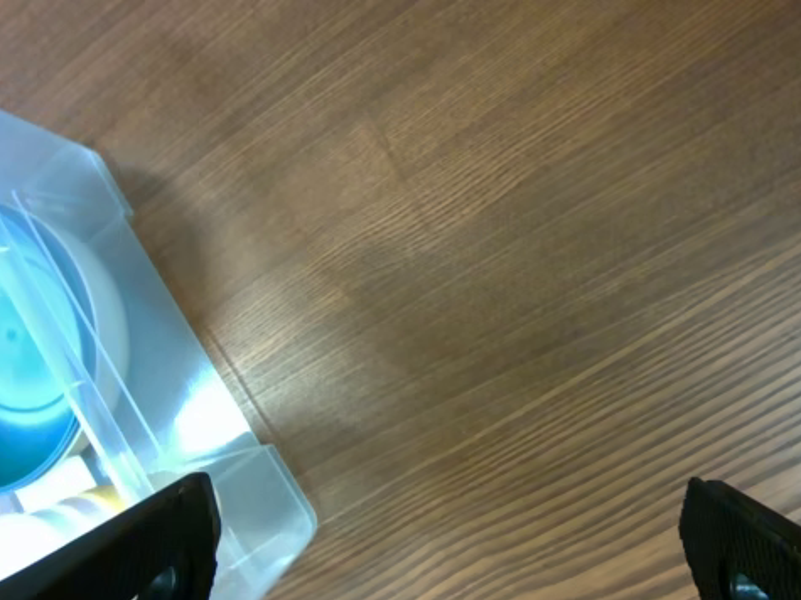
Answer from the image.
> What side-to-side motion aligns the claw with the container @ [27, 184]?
0.260 m to the left, approximately.
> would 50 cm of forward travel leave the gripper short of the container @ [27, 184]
no
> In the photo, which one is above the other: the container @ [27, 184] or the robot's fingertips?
In the photo, the container @ [27, 184] is above the robot's fingertips.
